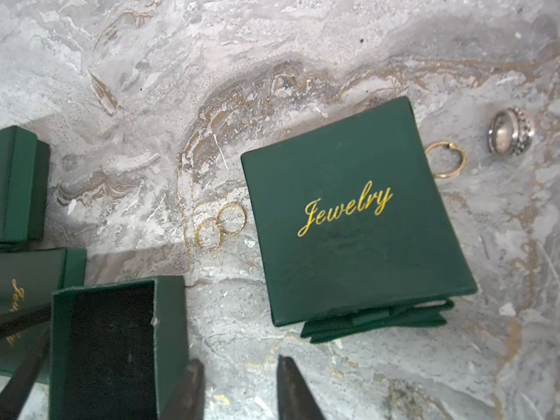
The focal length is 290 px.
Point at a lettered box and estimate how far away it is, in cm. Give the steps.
Pixel: (354, 216)
Edges: (263, 267), (442, 203)
Apparent span = sqrt((442 - 263)^2 + (267 - 203)^2) = 190 px
Actual span ≈ 8.4 cm
Depth = focal length * actual span / apparent span = 290 * 8.4 / 190 = 12.8 cm
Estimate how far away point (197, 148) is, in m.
0.215
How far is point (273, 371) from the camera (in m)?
0.170
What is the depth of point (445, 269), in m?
0.122
